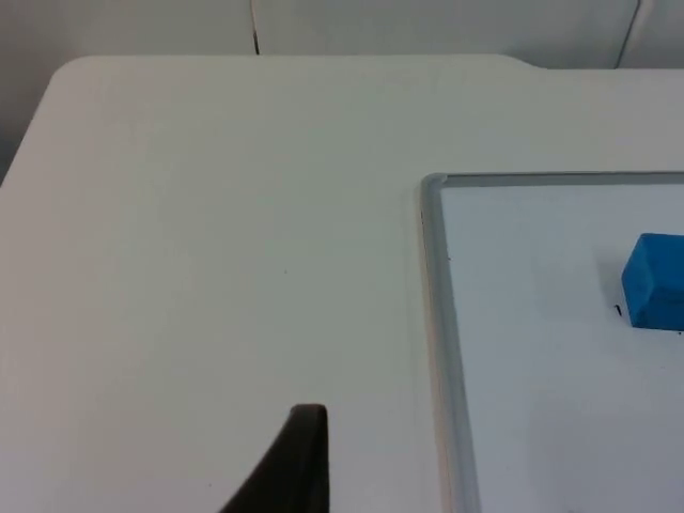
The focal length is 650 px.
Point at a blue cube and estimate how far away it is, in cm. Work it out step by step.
Position in the image: (654, 280)
Opposite edges: (652, 233), (652, 328)
Size in pixels = 328 - 233 = 95 px
Actual size ≈ 6.8 cm
Depth = focal length × actual size / size in pixels = 650 × 6.8 / 95 = 46.5 cm
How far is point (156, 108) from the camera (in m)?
0.648
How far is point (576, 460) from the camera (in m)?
0.418
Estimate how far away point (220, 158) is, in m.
0.602
